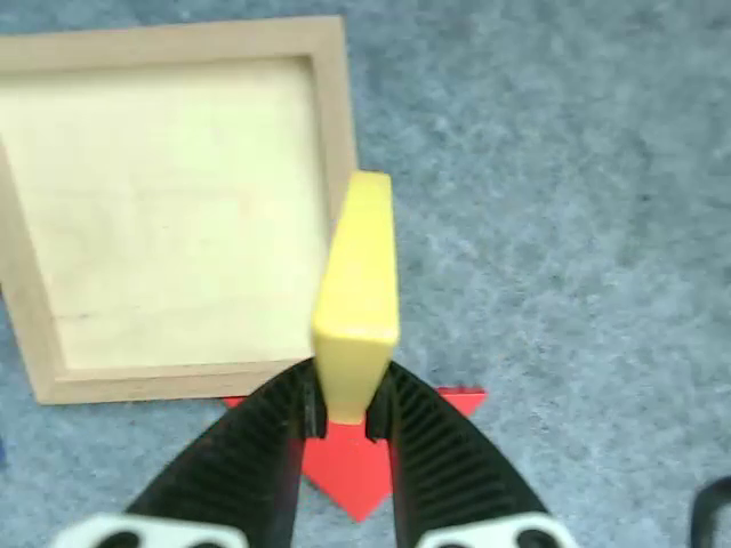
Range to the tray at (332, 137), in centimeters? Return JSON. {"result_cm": 16.2}
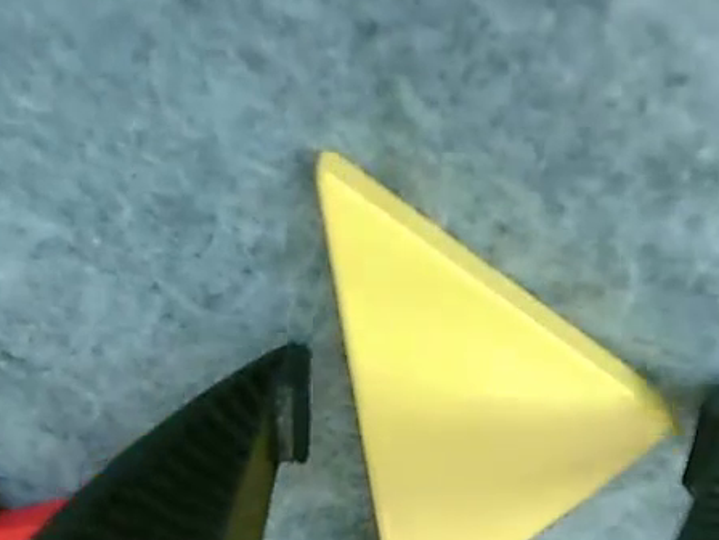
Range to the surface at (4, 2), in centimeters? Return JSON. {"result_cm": 9.7}
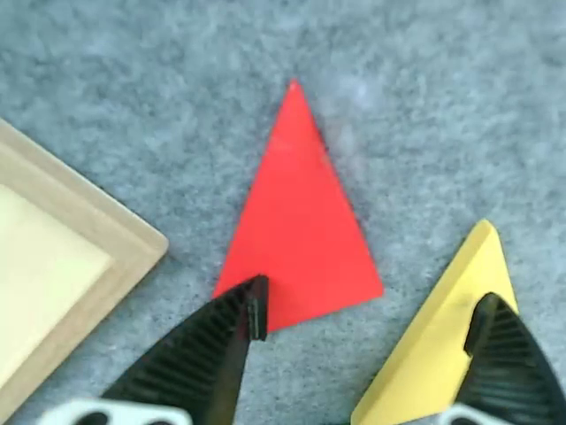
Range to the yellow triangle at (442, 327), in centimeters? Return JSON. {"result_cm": 12.7}
